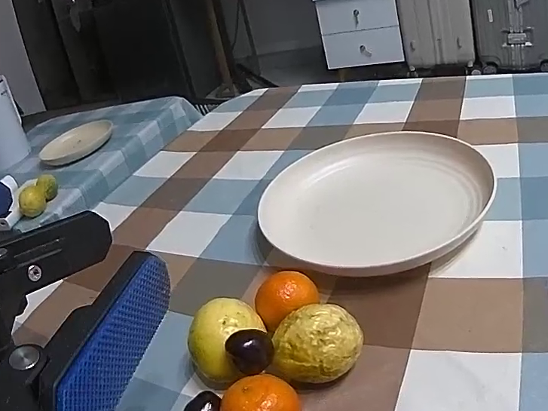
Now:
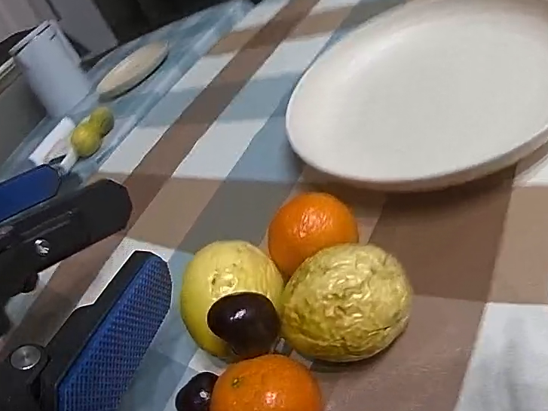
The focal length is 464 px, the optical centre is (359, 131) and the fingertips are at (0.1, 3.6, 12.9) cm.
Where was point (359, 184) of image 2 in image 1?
[317, 268]
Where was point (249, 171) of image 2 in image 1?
[220, 254]
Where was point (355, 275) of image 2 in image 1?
[330, 320]
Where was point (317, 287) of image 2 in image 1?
[306, 327]
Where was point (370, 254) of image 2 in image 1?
[338, 310]
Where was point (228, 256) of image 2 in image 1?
[232, 307]
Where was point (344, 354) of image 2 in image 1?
[319, 374]
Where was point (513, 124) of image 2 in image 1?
[431, 234]
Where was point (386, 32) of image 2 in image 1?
[336, 158]
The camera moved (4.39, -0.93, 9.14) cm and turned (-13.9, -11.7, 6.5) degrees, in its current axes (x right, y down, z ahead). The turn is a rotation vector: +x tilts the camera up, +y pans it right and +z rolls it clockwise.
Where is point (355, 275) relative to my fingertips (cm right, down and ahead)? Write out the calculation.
Match in image 1: (330, 320)
Lens distortion: large, but it mostly cancels out here
Corrected for the turn = (330, 320) rotated by (13.9, 11.7, -6.5) degrees = (439, 196)
Parallax in x = 439 - 355 = 84 px
Pixels from centre = 439 - 359 = 80 px
Depth = (focal length * move right - pixels from centre * move ahead) / parallax = (464 * 4.39 - 80 * 9.14) / 84 = (2036.96 - 731.2) / 84 = 1305.76 / 84 = 15.5 cm
Right of the camera ~ -0.1 cm
Down from the camera ~ 5.0 cm
Offset = (right, down, depth) - fingertips = (-0.1, 5.0, 15.5) - (0.1, 3.6, 12.9) = (-0.2, 1.4, 2.6) cm
Between the fingers? no
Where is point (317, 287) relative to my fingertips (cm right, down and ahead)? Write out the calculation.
Match in image 1: (306, 327)
Lens distortion: large, but it mostly cancels out here
Corrected for the turn = (306, 327) rotated by (13.9, 11.7, -6.5) degrees = (417, 204)
Parallax in x = 417 - 317 = 100 px
Pixels from centre = 417 - 359 = 58 px
Depth = (focal length * move right - pixels from centre * move ahead) / parallax = (464 * 4.39 - 58 * 9.14) / 100 = (2036.96 - 530.12) / 100 = 1506.84 / 100 = 15.1 cm
Right of the camera ~ -1.4 cm
Down from the camera ~ 5.3 cm
Offset = (right, down, depth) - fingertips = (-1.4, 5.3, 15.1) - (0.1, 3.6, 12.9) = (-1.5, 1.7, 2.2) cm
Between the fingers? no
